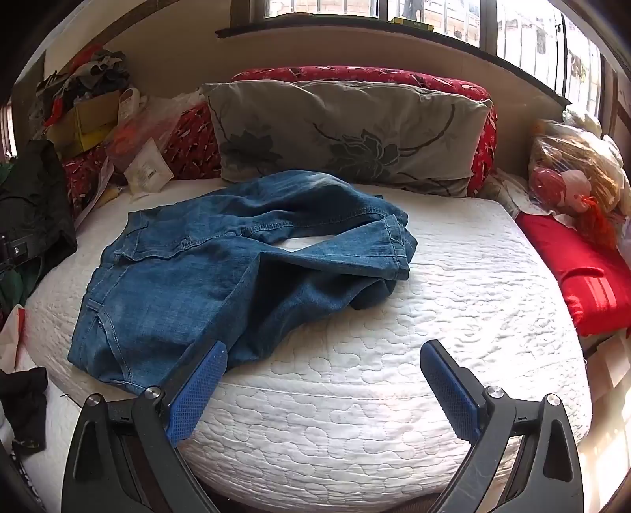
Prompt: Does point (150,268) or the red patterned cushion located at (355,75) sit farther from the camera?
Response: The red patterned cushion located at (355,75)

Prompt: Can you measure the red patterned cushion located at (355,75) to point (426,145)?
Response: 9.6 inches

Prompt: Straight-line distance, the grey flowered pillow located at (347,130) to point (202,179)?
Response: 18.0 inches

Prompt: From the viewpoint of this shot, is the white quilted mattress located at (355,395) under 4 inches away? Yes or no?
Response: No

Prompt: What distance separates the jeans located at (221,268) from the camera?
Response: 11.0 inches

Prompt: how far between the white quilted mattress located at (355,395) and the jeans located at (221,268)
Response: 8.3 inches

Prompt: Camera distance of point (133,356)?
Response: 7.9 inches

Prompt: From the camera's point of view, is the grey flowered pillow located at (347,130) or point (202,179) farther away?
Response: Point (202,179)

